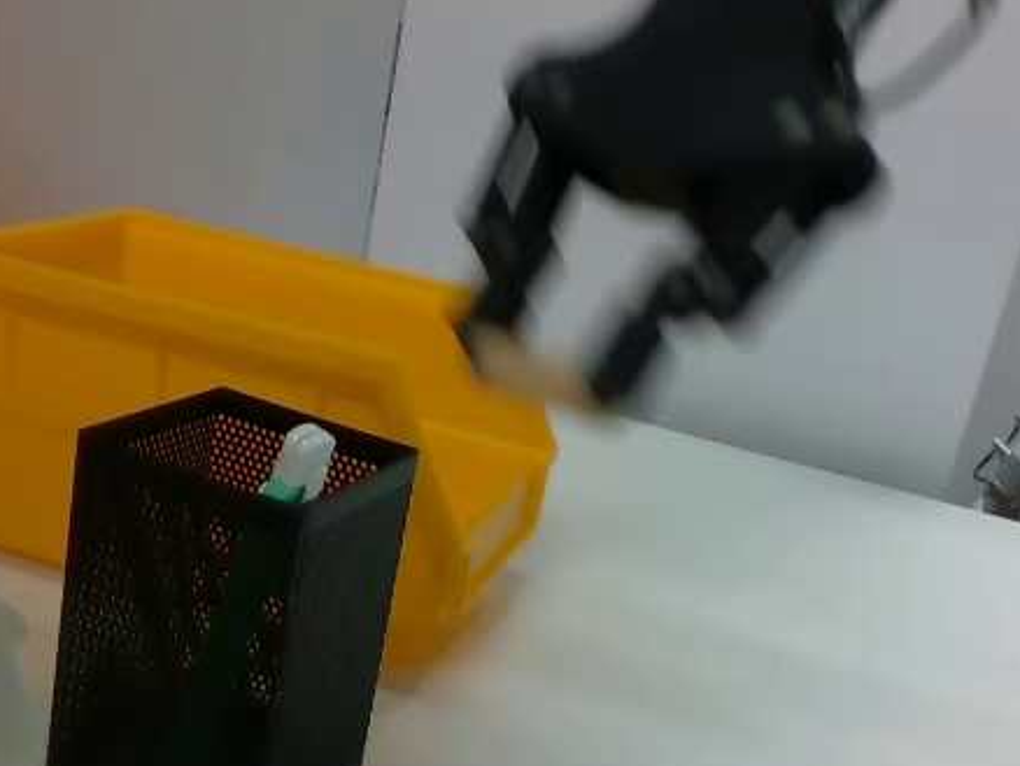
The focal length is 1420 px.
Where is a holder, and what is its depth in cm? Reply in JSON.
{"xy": [229, 622], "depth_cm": 37.6}
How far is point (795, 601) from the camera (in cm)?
65.3
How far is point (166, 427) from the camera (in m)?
0.419
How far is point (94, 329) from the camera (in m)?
0.506
